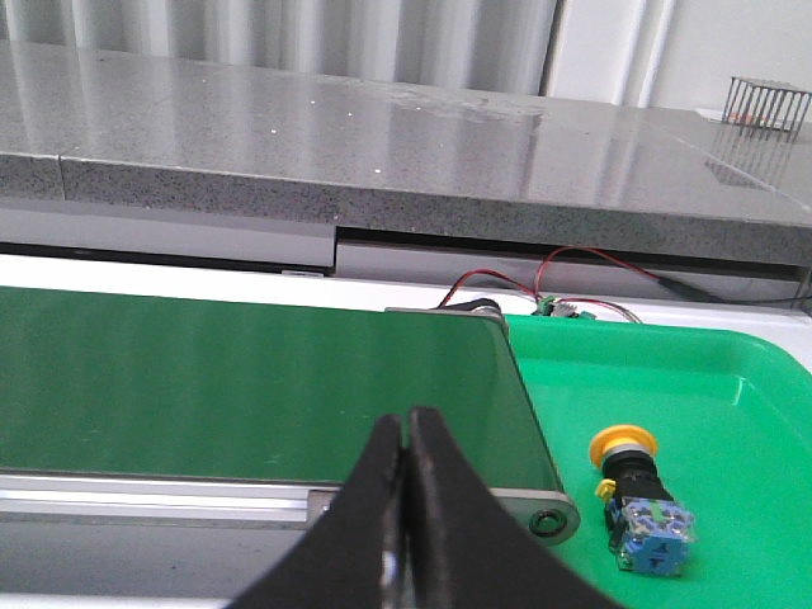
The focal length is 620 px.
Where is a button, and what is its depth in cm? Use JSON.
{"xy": [638, 495], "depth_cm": 32.5}
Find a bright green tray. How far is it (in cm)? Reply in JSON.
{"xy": [725, 381], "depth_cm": 48.5}
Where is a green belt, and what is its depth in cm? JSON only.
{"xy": [240, 381], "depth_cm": 31.5}
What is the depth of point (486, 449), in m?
0.29
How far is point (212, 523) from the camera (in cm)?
26.2
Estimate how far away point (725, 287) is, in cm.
61.0
